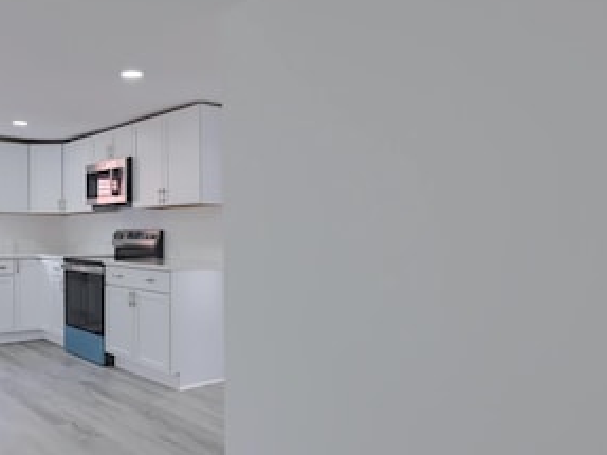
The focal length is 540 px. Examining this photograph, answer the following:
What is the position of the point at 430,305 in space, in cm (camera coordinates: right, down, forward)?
(40, 28, 205)

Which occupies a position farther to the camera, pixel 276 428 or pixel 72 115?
pixel 72 115

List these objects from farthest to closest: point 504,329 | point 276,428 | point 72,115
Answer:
1. point 72,115
2. point 276,428
3. point 504,329

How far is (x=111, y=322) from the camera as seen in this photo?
447cm

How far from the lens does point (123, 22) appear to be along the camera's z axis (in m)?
2.70

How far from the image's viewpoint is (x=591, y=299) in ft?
5.84

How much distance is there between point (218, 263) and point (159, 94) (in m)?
1.50

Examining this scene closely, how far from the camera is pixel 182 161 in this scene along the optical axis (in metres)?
4.41

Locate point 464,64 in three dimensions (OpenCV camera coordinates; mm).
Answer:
(488, -534, 2003)

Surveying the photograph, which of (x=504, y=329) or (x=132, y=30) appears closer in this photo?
(x=504, y=329)

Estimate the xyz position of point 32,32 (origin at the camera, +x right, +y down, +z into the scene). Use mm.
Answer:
(-1483, -1074, 2707)

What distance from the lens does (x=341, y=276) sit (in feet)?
7.42

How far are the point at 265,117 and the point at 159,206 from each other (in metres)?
2.43

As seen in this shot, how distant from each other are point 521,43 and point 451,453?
4.40ft

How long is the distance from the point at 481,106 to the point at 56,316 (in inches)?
185

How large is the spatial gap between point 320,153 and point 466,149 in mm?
579

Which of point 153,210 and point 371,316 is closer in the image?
point 371,316

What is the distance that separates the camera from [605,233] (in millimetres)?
1758

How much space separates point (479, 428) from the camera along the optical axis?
6.38ft

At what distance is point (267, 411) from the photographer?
2486 mm

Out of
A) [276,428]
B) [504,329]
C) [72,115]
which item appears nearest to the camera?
[504,329]

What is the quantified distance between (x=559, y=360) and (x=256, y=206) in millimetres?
1299

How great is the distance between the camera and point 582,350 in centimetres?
179
